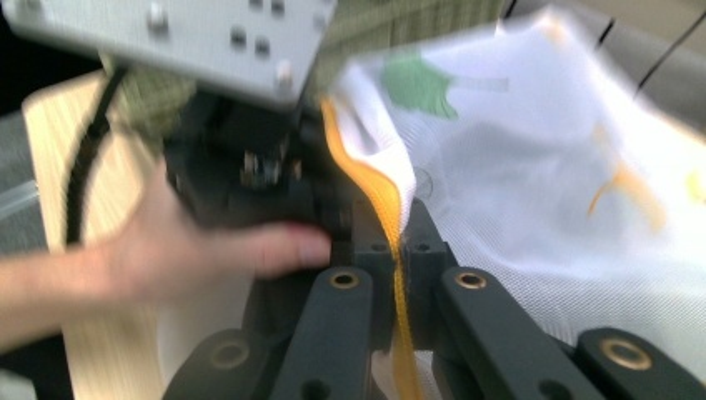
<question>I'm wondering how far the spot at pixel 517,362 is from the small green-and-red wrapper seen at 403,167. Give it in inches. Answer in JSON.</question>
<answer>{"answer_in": null}</answer>
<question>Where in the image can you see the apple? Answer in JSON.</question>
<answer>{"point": null}</answer>
<question>At what distance from the camera does the orange hem appear in inches? Answer in JSON.</question>
<answer>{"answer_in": 3.8}</answer>
